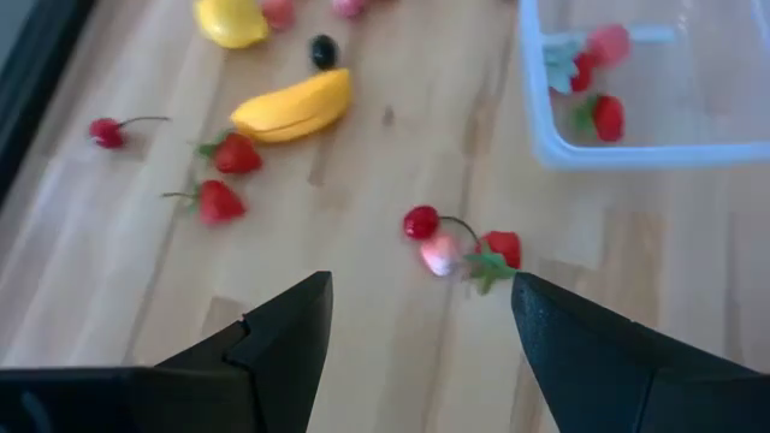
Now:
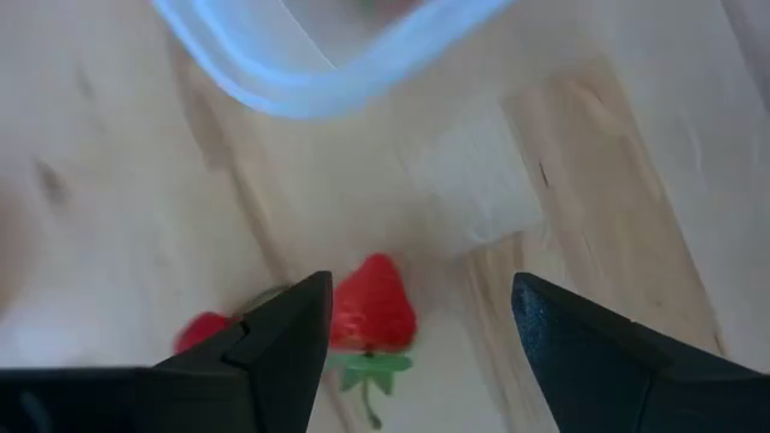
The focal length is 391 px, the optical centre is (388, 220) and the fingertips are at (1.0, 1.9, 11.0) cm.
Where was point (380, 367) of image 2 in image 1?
[495, 274]
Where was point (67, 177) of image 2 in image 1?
[398, 119]
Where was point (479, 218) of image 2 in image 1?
[565, 250]
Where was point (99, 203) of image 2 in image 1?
[403, 138]
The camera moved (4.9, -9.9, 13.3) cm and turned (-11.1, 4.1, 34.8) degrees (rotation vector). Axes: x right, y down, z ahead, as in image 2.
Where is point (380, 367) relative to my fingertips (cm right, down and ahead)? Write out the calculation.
In image 1: (495, 274)
Lens distortion: small
Corrected for the turn = (495, 274) rotated by (11.1, -4.1, -34.8) degrees = (457, 140)
Shift in y = 140 - 367 = -227 px
Pixels from centre = 140 - 220 = -80 px
Depth = (focal length · move down - pixels from centre · move ahead) / shift = (391 · (-9.9) - (-80) · 13.3) / (-227) = (-3870.9 - (-1064)) / (-227) = -2806.9 / (-227) = 12.4 cm
Right of the camera = (x - centre x) · depth / focal length = (380 - 388) · 12.4 / 391 = -0.3 cm
Down from the camera = (y - centre y) · depth / focal length = (367 - 220) · 12.4 / 391 = 4.7 cm
From the fingertips = (right, down, depth) - fingertips = (-0.3, 4.7, 12.4) - (1.0, 1.9, 11.0) = (-1.3, 2.8, 1.4) cm
Would closing now pinch that exact spot? no
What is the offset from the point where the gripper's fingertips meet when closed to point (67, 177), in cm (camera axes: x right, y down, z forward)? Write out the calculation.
In image 1: (398, 119)
Lens distortion: small
Corrected for the turn = (398, 119) rotated by (11.1, -4.1, -34.8) degrees = (284, 59)
Shift in x = 284 - 67 = 217 px
Pixels from centre = 284 - 388 = -104 px
Depth = (focal length · move right - pixels from centre · move ahead) / shift = (391 · 4.9 - (-104) · 13.3) / 217 = (1915.9 - (-1383.2)) / 217 = 3299.1 / 217 = 15.2 cm
Right of the camera = (x - centre x) · depth / focal length = (67 - 388) · 15.2 / 391 = -12.5 cm
Down from the camera = (y - centre y) · depth / focal length = (177 - 220) · 15.2 / 391 = -1.7 cm
From the fingertips = (right, down, depth) - fingertips = (-12.5, -1.7, 15.2) - (1.0, 1.9, 11.0) = (-13.5, -3.6, 4.2) cm
Would closing now pinch that exact spot? no
